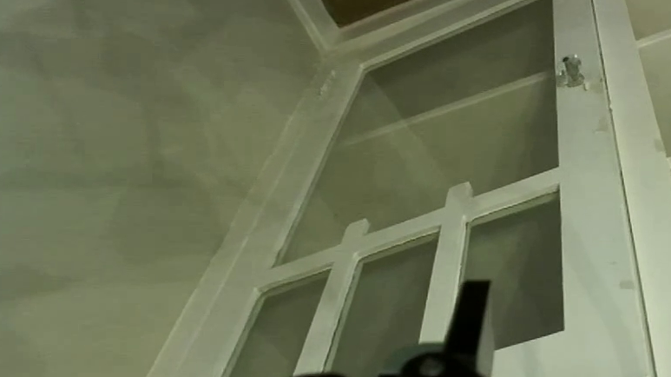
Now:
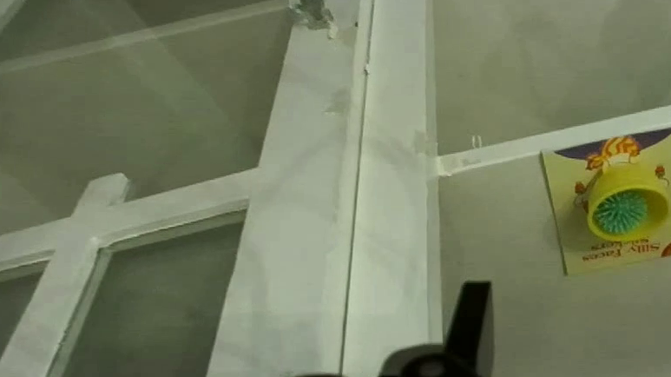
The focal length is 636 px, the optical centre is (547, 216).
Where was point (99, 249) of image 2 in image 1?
[466, 223]
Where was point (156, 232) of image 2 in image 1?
[499, 210]
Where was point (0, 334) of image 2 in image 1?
[418, 272]
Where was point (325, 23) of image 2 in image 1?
[579, 82]
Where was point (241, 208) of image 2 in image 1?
[554, 190]
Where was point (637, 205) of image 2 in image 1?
out of view
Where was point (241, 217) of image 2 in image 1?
[555, 196]
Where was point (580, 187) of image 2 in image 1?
out of view
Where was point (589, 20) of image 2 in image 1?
out of view
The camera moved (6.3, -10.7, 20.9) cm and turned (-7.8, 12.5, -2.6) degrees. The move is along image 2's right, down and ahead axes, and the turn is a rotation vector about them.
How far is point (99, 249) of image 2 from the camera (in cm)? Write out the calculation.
Same point in image 1: (466, 223)
Lens distortion: small
With the camera's turn undone = (466, 223) rotated by (7.8, -12.5, 2.6) degrees = (319, 126)
Parallax in x = 319 - 99 = 220 px
Pixels from centre = 319 - 547 = -228 px
Depth = (focal length · move right - pixels from centre · move ahead) / parallax = (636 · 6.3 - (-228) · 20.9) / 220 = (4006.8 - (-4765.2)) / 220 = 8772 / 220 = 39.9 cm
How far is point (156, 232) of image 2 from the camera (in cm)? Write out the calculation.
Same point in image 1: (499, 210)
Lens distortion: small
With the camera's turn undone = (499, 210) rotated by (7.8, -12.5, 2.6) degrees = (356, 115)
Parallax in x = 356 - 156 = 200 px
Pixels from centre = 356 - 547 = -191 px
Depth = (focal length · move right - pixels from centre · move ahead) / parallax = (636 · 6.3 - (-191) · 20.9) / 200 = (4006.8 - (-3991.9)) / 200 = 7998.7 / 200 = 40.0 cm
